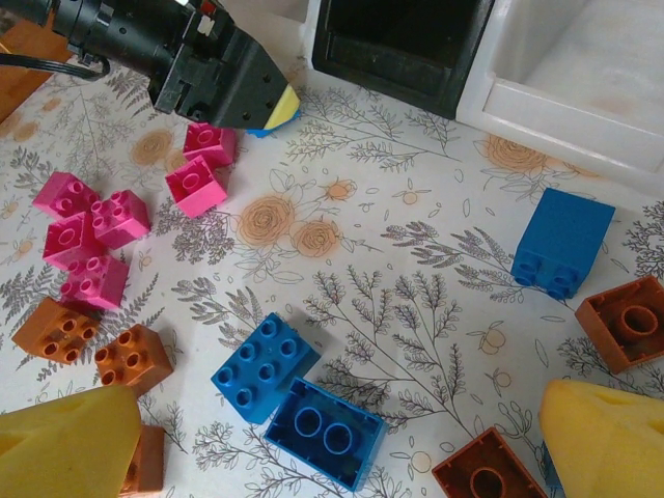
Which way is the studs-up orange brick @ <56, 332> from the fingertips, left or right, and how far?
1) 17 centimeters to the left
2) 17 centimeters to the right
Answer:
1
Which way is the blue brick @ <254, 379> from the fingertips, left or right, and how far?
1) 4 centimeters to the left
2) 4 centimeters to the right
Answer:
1
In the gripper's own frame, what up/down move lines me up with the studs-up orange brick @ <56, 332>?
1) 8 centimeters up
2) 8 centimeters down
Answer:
2
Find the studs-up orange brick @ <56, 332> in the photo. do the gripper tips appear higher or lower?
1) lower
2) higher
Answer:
1
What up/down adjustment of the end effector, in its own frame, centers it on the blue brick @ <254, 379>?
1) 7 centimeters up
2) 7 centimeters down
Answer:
2
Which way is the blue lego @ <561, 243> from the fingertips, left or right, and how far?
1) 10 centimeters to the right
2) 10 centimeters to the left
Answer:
1
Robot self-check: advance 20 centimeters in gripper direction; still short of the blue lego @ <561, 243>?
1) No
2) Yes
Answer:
1
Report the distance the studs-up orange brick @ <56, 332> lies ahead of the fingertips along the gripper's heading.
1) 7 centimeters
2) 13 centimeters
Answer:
2
